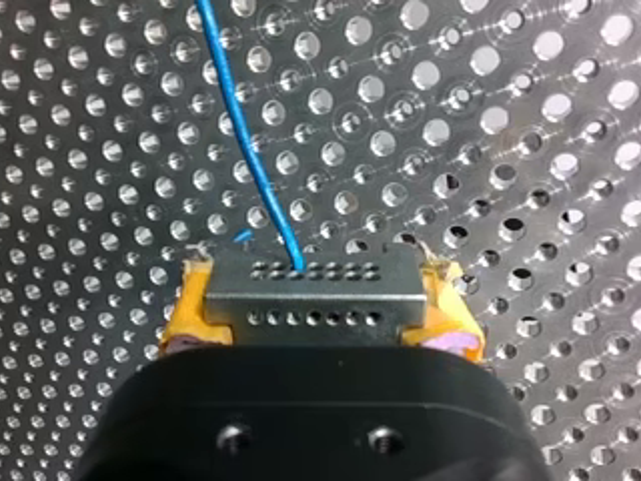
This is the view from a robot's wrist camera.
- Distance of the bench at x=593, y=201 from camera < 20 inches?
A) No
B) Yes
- B)
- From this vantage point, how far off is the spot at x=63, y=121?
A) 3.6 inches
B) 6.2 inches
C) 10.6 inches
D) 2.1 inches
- C)
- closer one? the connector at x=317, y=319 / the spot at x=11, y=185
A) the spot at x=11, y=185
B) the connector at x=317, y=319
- B)
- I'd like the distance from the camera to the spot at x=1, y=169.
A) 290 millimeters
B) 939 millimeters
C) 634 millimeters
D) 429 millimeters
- A)
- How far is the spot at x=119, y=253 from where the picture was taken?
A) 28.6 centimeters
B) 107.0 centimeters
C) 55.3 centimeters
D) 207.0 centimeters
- A)
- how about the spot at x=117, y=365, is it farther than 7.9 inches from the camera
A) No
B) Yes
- B)
